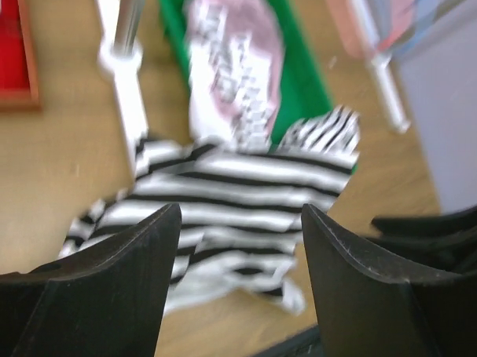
1. how much to nudge the hand left or right for the wooden organiser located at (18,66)
(in cm) Tell me briefly.
Around 26.5 cm to the left.
2. i need the depth for the wooden organiser
(in cm) Tell me briefly.
Close to 35.1 cm.
3. fingertips—the dusty-pink garment located at (250,16) distance? (in cm) Tell me briefly.
44.8 cm from the fingertips.
4. what's the forward distance to the fine-striped cloth located at (241,200) from the fingertips along the gripper's pointing direction
(in cm) Tell me briefly.
About 15.0 cm.
